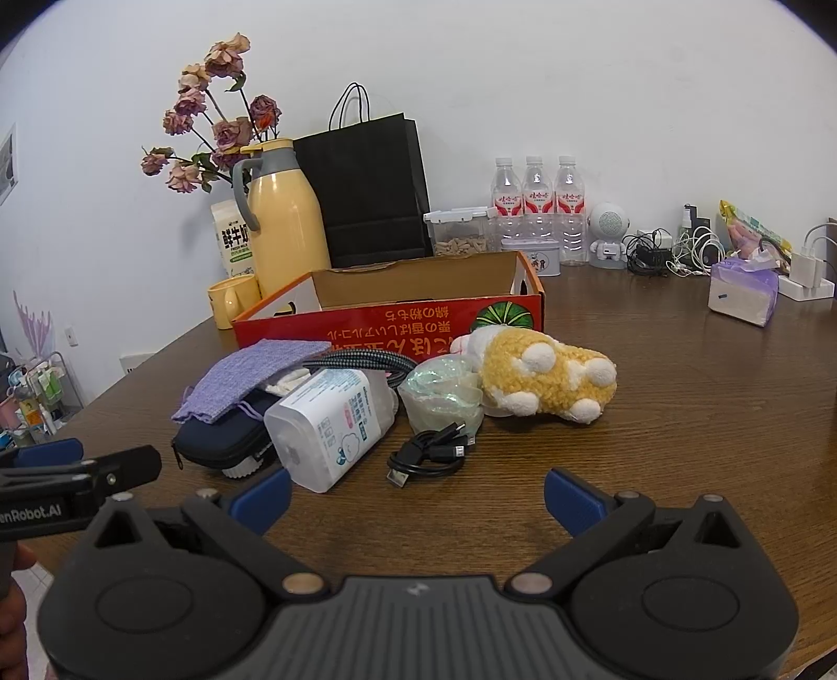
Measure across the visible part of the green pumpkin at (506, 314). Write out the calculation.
True span ~ 5.0 cm
Edge pixels: (477, 316), (531, 314)
Span in the image = sqrt((531 - 477)**2 + (316 - 314)**2) = 54 px
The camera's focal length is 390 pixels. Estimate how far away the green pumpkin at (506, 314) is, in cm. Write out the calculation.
Distance from the camera = focal length * true span / span in the image = 390 * 5.0 / 54 = 36.1 cm
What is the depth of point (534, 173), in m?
0.679
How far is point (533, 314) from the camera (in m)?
0.344
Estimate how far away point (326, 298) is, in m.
0.610
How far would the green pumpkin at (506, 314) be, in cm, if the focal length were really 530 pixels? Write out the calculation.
Distance from the camera = focal length * true span / span in the image = 530 * 5.0 / 54 = 49.1 cm
